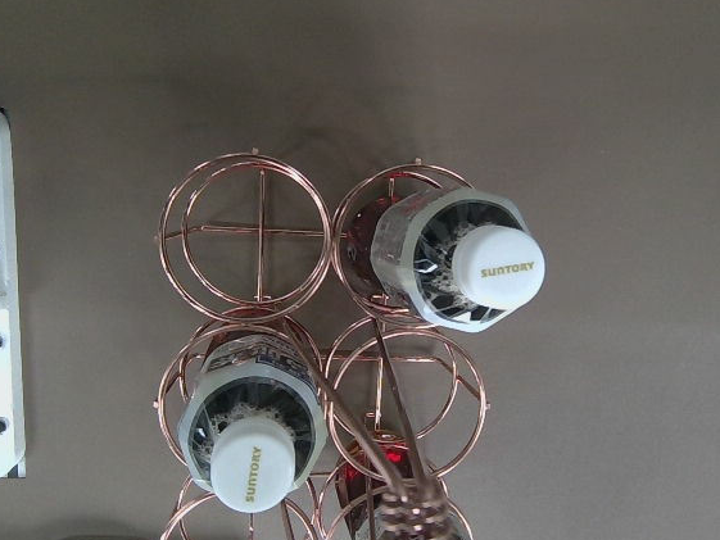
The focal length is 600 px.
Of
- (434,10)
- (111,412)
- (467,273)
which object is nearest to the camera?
(467,273)

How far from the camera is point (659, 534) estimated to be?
465mm

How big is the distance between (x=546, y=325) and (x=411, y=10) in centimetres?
24.1

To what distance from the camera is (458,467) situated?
451mm

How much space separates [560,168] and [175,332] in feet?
0.978

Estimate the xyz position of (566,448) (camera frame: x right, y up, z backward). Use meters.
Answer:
(0.159, -0.137, -0.452)

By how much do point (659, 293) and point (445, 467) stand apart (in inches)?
8.08

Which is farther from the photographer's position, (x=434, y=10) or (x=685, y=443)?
(x=685, y=443)

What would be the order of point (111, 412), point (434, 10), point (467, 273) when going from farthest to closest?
point (111, 412) → point (434, 10) → point (467, 273)

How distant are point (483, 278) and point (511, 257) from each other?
0.013 m

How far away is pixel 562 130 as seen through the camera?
1.380 feet

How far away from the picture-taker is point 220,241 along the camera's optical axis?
1.379 feet

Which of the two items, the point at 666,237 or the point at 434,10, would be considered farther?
the point at 666,237

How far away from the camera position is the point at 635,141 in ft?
1.390

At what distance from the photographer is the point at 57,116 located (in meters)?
0.405

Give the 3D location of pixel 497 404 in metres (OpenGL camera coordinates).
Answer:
(0.103, -0.102, -0.445)

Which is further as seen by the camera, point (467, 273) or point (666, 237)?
point (666, 237)

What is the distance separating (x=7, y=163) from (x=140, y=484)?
24.3 centimetres

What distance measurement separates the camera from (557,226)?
0.429m

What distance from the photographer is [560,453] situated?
0.452 m

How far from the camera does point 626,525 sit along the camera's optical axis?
46.3 centimetres

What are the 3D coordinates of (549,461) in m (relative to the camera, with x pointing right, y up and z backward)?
(0.146, -0.147, -0.453)

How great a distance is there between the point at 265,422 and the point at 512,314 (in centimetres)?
26.1
